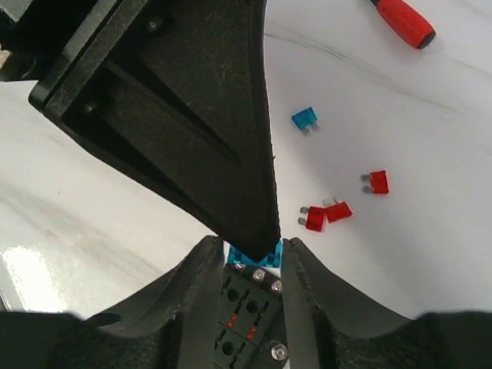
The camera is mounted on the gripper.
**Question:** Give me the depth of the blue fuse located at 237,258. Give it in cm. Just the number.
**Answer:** 14.9

